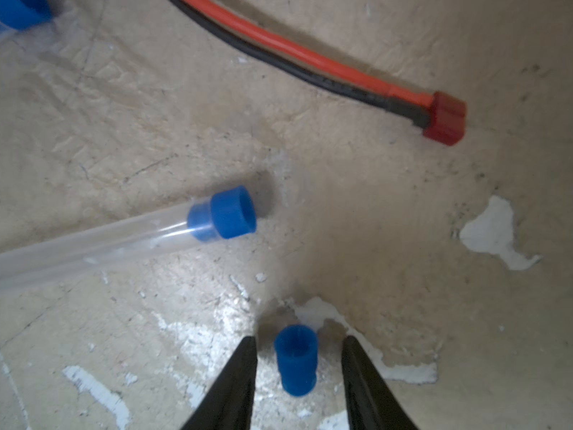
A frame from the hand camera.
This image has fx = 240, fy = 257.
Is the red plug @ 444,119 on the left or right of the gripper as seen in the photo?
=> right
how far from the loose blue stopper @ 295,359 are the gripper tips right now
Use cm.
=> 1.1cm
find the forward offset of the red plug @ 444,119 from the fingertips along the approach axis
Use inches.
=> 0.7in
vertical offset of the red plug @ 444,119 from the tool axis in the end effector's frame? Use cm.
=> up 7.9cm
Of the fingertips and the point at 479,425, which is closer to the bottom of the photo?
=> the point at 479,425
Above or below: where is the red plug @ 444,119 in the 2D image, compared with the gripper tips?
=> above
